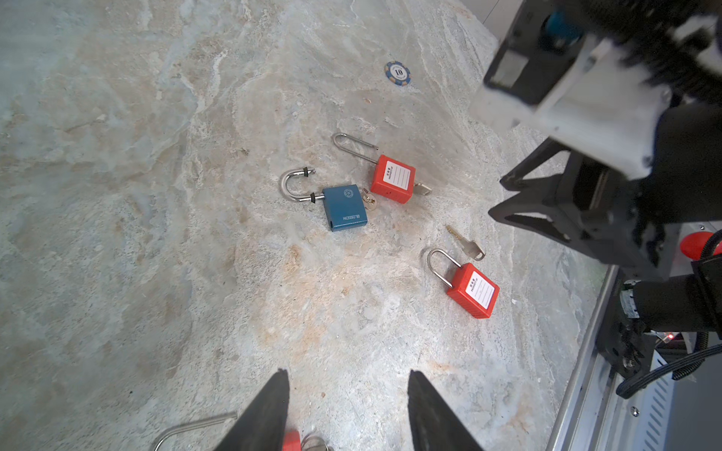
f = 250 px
Operator: If the red padlock at x=472, y=290 and the blue padlock at x=344, y=207 were packed into a tray keeping their left-to-right order from the photo, which end would the blue padlock at x=344, y=207 go in, left or right?
Robot: left
Operator: If someone at the camera is told to take the leftmost of the two, which do they pick, the red padlock at x=472, y=290 or the blue padlock at x=344, y=207?
Robot: the blue padlock
Operator: If a loop walks image rows from top to bottom, which of the red padlock at x=472, y=290 or the neighbour padlock at x=392, y=183 does it hit last?
Robot: the red padlock
Operator: If this photo were flipped top-to-bottom, on which side of centre would the small key at x=472, y=249 be: left or right?
Robot: right
